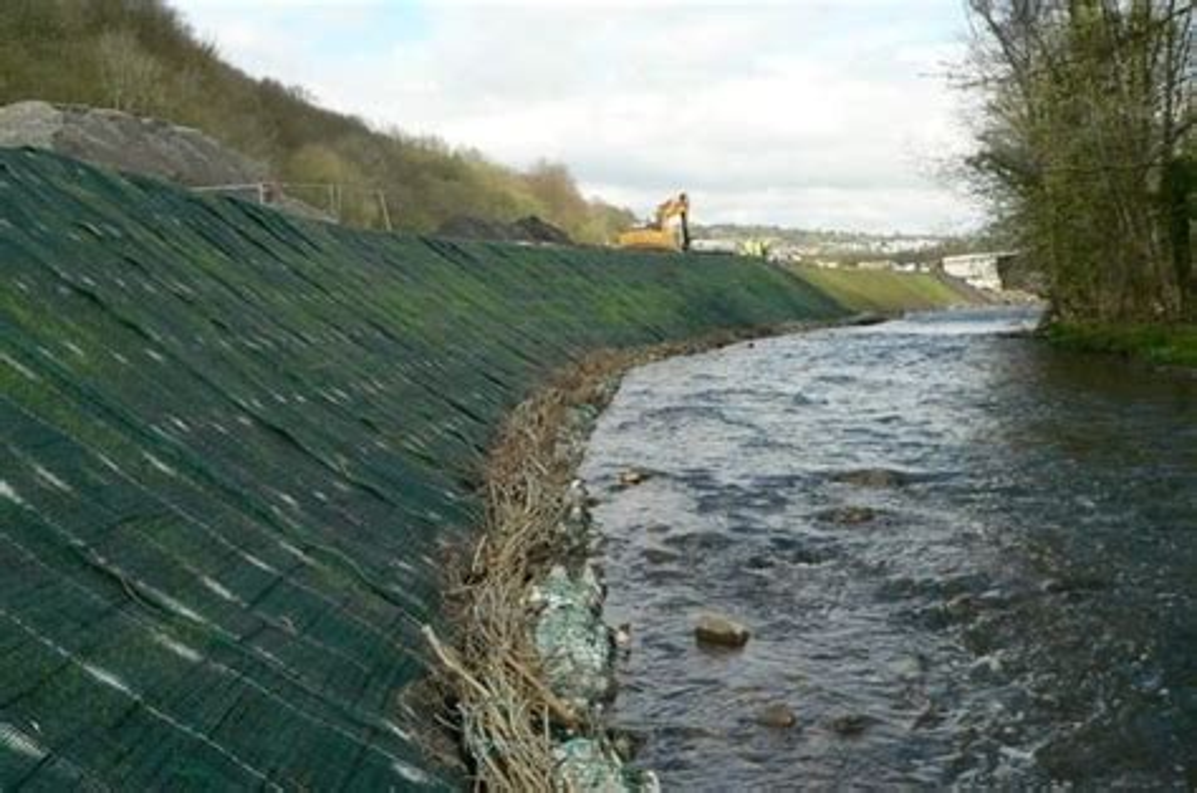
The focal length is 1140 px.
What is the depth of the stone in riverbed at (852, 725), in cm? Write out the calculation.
Opposite edges: (829, 726), (874, 723)
Physical span ≈ 31.0 cm
Span in pixels = sqrt((874 - 829)^2 + (726 - 723)^2) = 45 px
Depth = focal length * physical span / span in pixels = 1140 * 31.0 / 45 = 785.3 cm
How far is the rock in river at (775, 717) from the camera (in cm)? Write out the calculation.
Opposite edges: (758, 716), (796, 716)
Physical span ≈ 26.5 cm
Span in pixels = 796 - 758 = 38 px
Depth = focal length * physical span / span in pixels = 1140 * 26.5 / 38 = 795.0 cm
